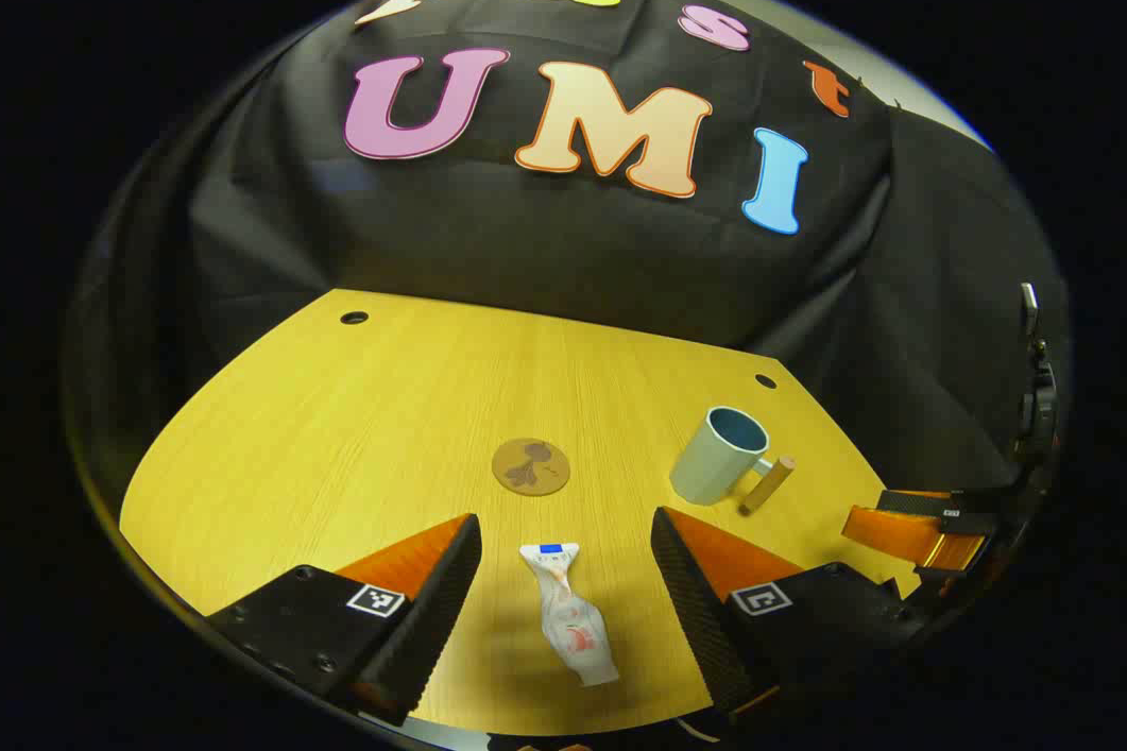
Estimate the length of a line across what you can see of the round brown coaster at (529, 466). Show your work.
Real size ≈ 7.9 cm
Edges: (492, 467), (569, 467)
Size in the image = 569 − 492 = 77 px
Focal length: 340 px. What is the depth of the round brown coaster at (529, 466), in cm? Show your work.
Distance = focal length × real size / size in the image = 340 × 7.9 / 77 = 34.9 cm
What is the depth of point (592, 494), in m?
0.319
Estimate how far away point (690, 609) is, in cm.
8.1
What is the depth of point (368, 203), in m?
0.480
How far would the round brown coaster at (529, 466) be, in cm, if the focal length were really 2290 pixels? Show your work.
Distance = focal length × real size / size in the image = 2290 × 7.9 / 77 = 234.9 cm
